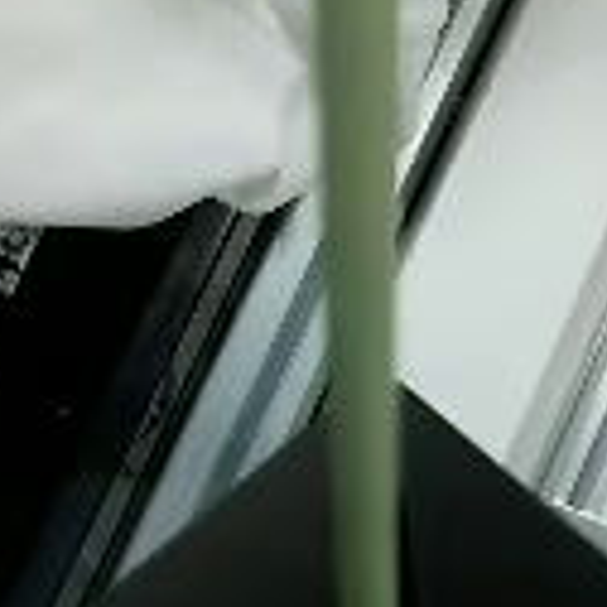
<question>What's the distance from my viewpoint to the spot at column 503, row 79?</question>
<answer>37.7 centimetres</answer>
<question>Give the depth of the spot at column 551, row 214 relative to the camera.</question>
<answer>38.3 centimetres</answer>
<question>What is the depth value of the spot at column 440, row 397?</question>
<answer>37.9 centimetres</answer>
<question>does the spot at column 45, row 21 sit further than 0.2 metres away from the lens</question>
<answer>Yes</answer>
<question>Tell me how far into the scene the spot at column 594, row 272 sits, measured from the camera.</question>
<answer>38.7 centimetres</answer>
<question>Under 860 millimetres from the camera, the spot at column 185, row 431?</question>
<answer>Yes</answer>
